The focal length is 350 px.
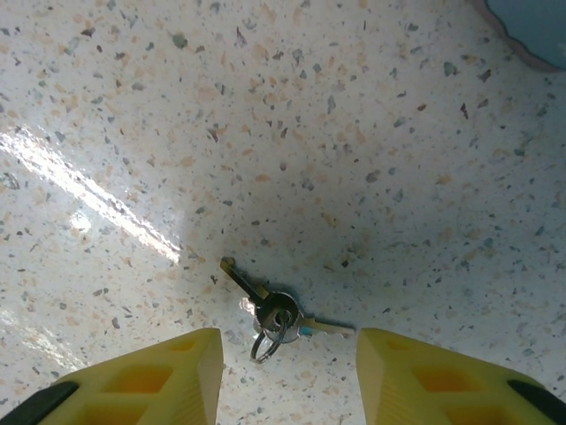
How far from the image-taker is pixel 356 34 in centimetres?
8.8

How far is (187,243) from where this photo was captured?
10.4 centimetres

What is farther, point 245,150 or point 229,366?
point 229,366

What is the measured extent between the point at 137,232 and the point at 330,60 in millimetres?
73

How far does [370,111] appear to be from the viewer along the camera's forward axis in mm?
94

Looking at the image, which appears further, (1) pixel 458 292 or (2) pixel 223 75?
(1) pixel 458 292

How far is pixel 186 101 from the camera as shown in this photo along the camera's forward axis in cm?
9.2

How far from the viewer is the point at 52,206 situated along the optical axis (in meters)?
0.100

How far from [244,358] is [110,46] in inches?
3.95

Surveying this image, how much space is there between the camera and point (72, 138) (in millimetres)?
94

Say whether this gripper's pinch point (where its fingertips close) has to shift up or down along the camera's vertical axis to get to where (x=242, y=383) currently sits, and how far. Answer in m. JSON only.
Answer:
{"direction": "down", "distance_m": 0.023}

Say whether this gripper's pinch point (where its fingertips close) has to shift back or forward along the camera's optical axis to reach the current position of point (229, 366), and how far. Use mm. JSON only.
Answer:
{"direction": "forward", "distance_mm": 24}

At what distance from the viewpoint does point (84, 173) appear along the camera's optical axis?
9.7 centimetres

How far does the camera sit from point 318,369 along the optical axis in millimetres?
118

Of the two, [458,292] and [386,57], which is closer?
[386,57]

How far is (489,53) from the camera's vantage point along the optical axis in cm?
9.0

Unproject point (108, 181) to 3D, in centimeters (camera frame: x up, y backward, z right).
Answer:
(1.0, -9.8, -5.0)

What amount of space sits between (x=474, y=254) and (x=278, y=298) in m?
0.063

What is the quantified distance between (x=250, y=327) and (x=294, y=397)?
1.27 inches

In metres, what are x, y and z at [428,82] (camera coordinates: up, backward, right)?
(0.036, -0.092, 0.039)

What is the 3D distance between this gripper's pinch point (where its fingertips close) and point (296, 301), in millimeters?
19

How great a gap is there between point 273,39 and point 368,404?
0.309 feet

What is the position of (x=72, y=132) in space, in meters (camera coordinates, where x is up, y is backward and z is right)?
(0.023, -0.094, -0.058)

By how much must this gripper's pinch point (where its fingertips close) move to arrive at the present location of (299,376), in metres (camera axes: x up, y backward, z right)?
(-0.021, -0.026, 0.004)
